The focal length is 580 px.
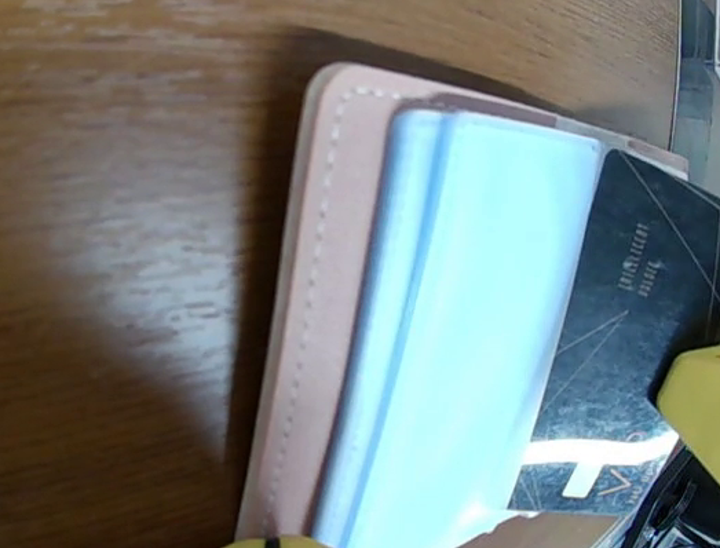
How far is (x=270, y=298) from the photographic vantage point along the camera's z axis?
77 mm

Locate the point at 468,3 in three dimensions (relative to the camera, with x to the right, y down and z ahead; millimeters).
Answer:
(19, -43, 85)

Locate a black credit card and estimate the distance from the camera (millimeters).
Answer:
[636, 339], 118 millimeters

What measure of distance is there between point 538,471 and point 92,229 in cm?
11.0

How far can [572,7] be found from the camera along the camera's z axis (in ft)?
0.346

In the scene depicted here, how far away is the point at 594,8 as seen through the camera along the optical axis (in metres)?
0.112

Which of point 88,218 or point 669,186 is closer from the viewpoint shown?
point 88,218

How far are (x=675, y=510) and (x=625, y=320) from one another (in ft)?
1.085

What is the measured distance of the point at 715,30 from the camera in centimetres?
18.1

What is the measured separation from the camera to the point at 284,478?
82 millimetres

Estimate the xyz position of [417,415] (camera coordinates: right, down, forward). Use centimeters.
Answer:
(1.0, 2.3, 9.2)

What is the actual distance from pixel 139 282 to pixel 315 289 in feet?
0.073

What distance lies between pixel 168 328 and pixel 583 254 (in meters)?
0.082

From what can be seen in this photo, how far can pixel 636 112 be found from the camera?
5.41 inches

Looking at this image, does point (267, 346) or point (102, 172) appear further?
point (267, 346)

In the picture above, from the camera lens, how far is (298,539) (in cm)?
8.0

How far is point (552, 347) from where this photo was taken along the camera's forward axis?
0.374 ft

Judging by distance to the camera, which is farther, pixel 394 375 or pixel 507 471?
pixel 507 471
